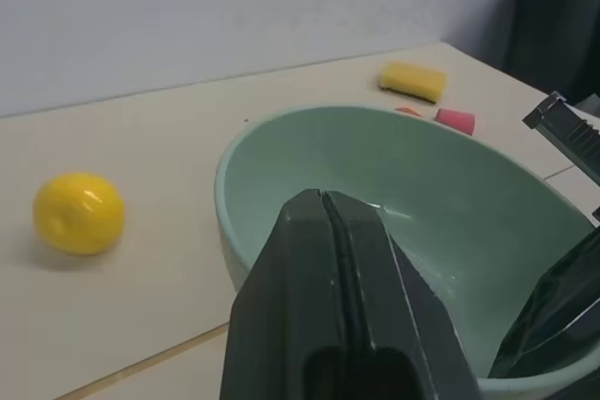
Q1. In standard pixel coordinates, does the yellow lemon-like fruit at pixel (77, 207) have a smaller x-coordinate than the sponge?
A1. yes

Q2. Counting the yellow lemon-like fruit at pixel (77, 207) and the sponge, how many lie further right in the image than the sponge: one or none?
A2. none

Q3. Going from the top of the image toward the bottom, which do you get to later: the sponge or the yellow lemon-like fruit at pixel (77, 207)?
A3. the yellow lemon-like fruit

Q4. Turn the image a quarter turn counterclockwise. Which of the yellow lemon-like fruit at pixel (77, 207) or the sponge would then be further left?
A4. the sponge

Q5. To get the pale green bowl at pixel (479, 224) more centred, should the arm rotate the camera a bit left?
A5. no

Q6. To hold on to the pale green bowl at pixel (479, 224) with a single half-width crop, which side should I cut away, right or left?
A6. left

